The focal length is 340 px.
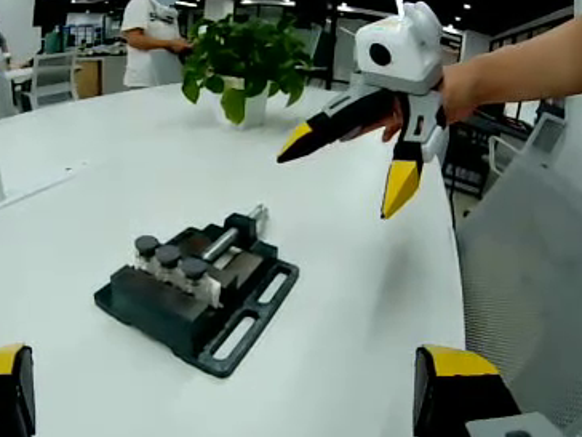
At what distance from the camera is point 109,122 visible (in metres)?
0.774

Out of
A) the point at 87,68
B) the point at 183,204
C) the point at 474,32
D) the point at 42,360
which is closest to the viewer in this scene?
the point at 42,360

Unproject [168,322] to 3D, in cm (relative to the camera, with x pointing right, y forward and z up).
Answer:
(-8.3, 21.7, -7.4)

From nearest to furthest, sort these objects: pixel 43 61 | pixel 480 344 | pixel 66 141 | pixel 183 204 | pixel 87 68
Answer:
pixel 480 344 < pixel 183 204 < pixel 66 141 < pixel 43 61 < pixel 87 68

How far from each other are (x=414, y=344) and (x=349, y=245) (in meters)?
0.163

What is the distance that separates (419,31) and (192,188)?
378 mm

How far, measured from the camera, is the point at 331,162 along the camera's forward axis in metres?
0.707

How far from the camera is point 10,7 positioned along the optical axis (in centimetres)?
329.4

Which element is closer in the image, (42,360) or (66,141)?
(42,360)

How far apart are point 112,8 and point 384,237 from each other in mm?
6794

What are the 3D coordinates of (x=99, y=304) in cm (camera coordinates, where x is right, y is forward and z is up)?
(-15.9, 24.8, -7.6)

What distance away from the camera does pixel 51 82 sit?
2404mm

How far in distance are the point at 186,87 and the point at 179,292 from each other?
67.0cm

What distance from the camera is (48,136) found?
62.1 cm

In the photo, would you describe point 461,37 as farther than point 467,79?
Yes

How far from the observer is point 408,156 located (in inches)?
10.11

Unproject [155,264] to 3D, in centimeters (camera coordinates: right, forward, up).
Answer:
(-10.1, 23.9, -3.6)

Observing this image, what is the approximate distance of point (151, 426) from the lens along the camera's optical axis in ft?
0.568

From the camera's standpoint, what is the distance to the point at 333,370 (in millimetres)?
247

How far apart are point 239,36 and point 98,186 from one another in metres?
0.519

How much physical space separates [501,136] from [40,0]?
16.533 ft

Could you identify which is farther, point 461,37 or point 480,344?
point 461,37

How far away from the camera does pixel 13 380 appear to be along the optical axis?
0.061 metres
